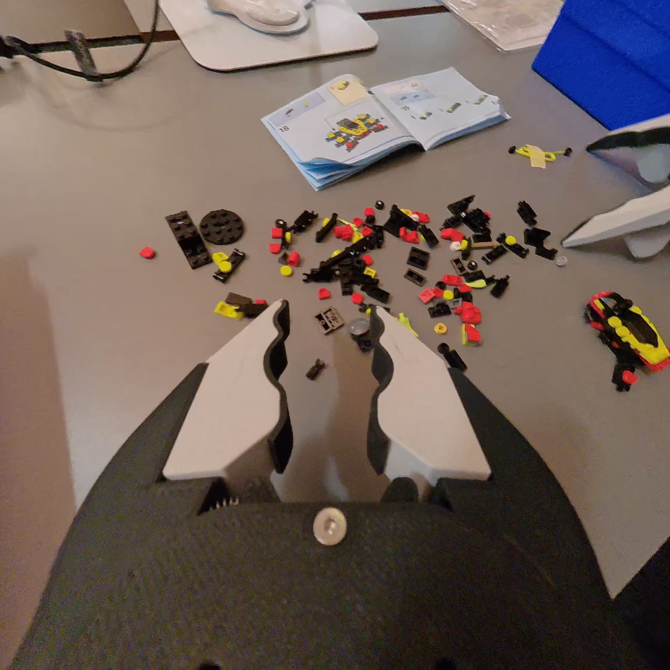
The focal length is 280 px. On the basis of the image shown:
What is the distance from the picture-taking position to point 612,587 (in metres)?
0.160

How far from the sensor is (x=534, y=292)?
0.233 m

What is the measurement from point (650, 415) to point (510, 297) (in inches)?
4.96

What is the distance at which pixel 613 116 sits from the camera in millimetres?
331

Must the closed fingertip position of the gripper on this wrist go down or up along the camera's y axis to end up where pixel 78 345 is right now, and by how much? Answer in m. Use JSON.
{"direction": "down", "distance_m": 0.021}

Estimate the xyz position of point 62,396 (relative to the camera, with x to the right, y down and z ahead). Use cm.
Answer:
(-15.6, 3.5, 16.1)

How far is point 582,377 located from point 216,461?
25.5cm

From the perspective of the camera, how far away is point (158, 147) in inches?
9.47

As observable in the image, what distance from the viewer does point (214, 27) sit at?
0.311m

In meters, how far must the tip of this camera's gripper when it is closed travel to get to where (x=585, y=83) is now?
0.454

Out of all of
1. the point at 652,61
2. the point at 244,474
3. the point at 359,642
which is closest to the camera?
the point at 359,642

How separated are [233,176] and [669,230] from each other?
36.7cm

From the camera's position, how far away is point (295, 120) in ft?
0.862

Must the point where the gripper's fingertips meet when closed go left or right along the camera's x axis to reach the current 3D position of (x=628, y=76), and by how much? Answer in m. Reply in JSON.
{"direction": "right", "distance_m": 0.319}

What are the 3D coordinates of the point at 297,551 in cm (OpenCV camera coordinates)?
(-0.6, 3.6, 4.7)

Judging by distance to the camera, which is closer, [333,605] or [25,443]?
[333,605]

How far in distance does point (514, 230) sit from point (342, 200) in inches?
6.31

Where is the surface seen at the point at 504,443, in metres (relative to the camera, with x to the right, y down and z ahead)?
(0.042, 0.027, 0.069)

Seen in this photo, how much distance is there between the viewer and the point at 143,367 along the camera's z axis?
17.2 centimetres

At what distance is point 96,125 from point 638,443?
0.488 meters

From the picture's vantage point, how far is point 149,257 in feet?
0.651

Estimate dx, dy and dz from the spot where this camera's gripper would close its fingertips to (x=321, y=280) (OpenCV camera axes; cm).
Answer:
(-1.0, -2.7, 5.9)

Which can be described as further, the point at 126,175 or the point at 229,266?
the point at 126,175

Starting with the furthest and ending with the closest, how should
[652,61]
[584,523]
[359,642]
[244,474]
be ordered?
1. [652,61]
2. [584,523]
3. [244,474]
4. [359,642]

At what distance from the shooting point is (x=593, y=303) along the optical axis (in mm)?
218

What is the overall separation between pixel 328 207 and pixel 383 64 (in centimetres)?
24.2
